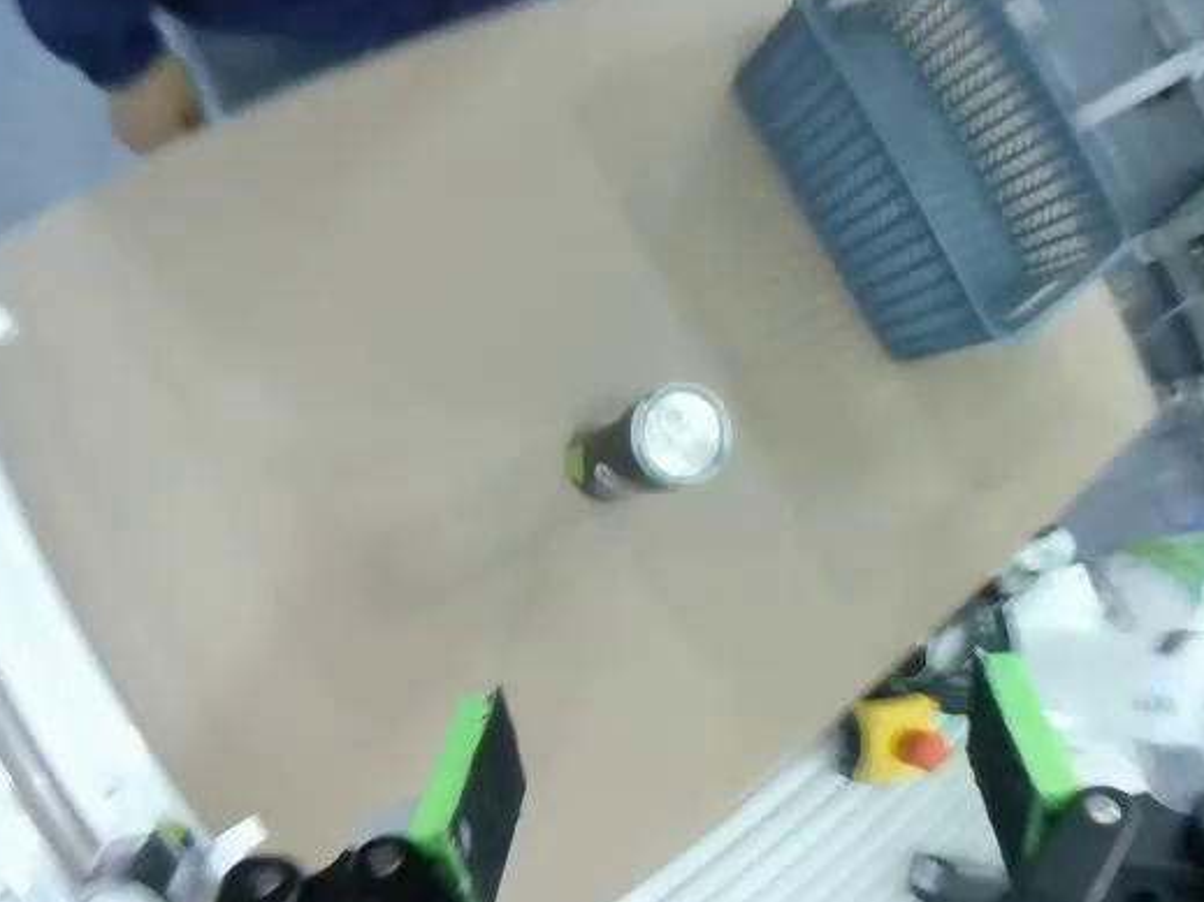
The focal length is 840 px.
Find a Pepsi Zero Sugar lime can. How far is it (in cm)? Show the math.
Pixel: (666, 444)
Edge pixels: (630, 408), (671, 491)
Apparent size = √((671 - 630)² + (491 - 408)²) = 93 px
Real size ≈ 4.8 cm
Depth = focal length × real size / apparent size = 840 × 4.8 / 93 = 43.4 cm
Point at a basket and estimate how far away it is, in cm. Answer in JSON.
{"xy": [898, 100], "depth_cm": 71.7}
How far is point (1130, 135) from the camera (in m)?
2.200
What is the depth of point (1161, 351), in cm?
220.5
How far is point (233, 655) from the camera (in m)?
0.444
